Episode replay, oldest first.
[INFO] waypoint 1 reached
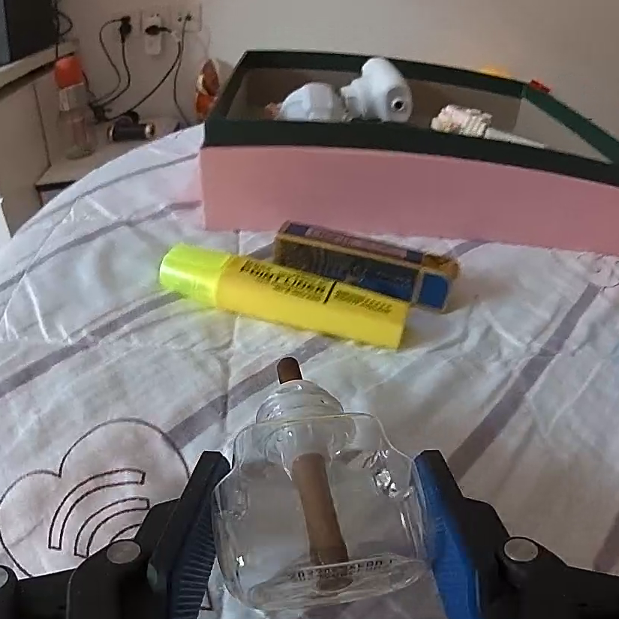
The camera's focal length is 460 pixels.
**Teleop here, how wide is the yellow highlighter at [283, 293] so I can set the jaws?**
23 millimetres.

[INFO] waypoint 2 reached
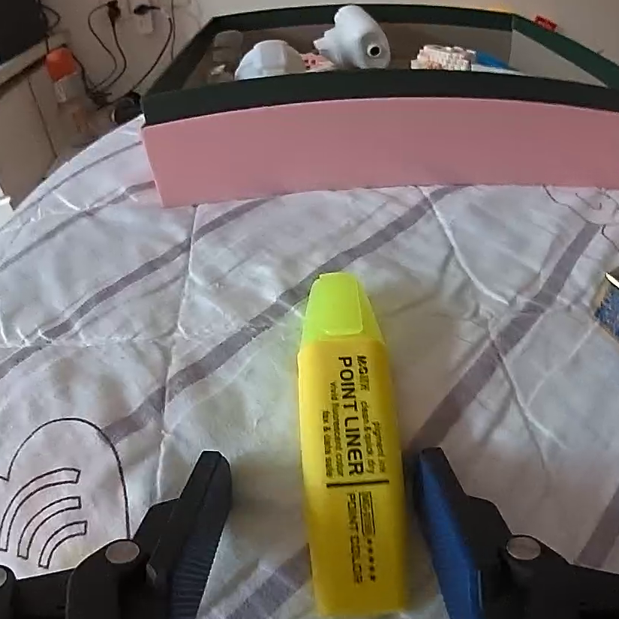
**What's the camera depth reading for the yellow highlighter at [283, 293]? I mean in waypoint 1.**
172 millimetres.

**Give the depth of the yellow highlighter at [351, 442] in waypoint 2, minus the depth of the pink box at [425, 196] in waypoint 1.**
-117 millimetres.

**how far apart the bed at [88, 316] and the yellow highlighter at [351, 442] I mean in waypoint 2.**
116 millimetres.

